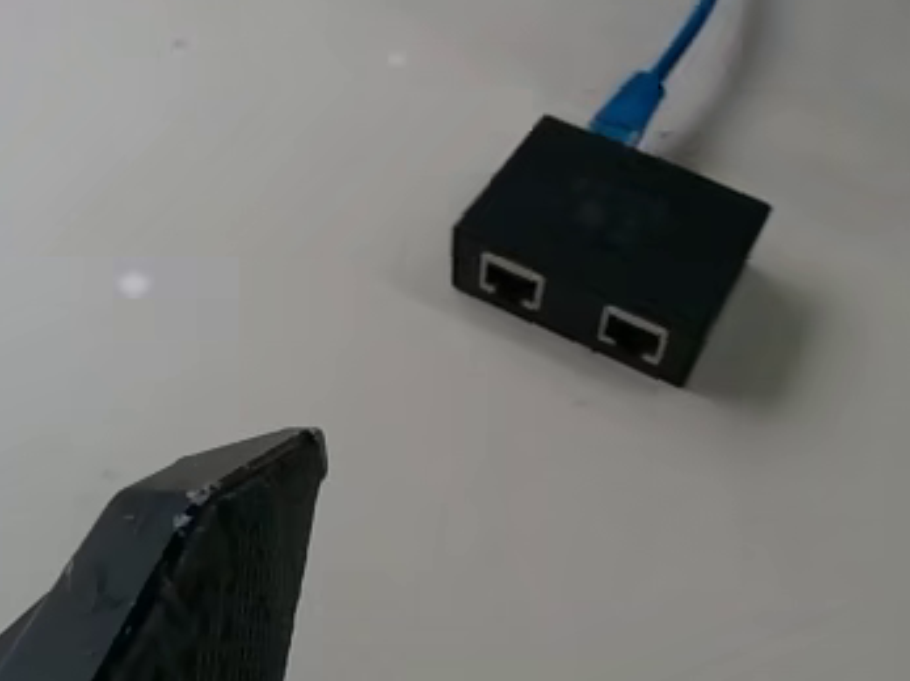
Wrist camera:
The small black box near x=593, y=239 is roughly 2.1 in across.
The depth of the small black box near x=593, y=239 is 8.0 in.
